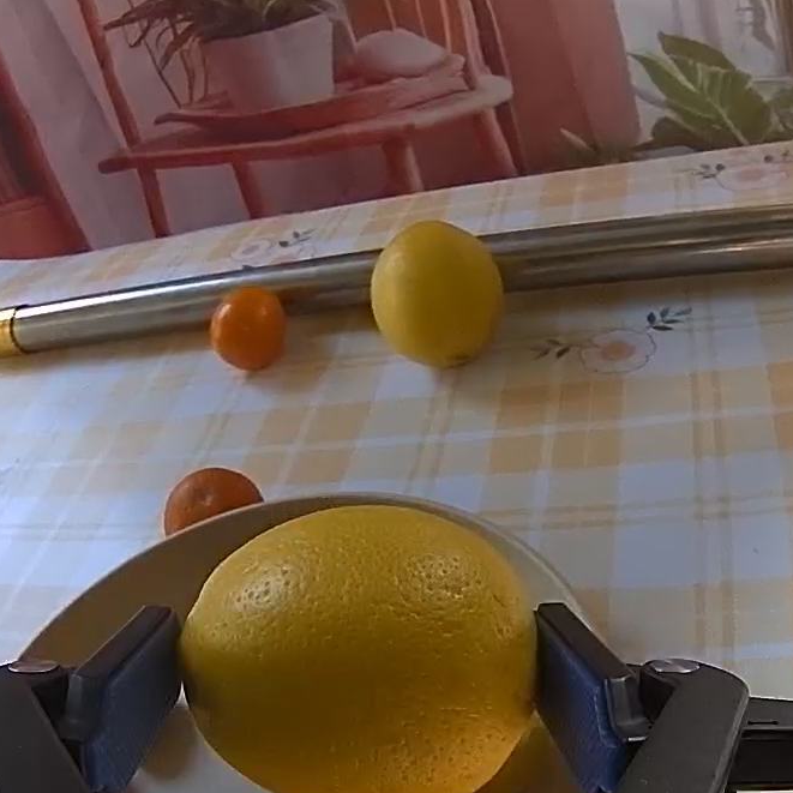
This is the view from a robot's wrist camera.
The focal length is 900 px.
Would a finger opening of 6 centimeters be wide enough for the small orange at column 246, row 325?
yes
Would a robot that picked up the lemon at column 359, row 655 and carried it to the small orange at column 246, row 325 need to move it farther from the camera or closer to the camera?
farther
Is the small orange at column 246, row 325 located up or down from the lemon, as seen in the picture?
up
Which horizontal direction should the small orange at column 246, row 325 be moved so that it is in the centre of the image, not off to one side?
right
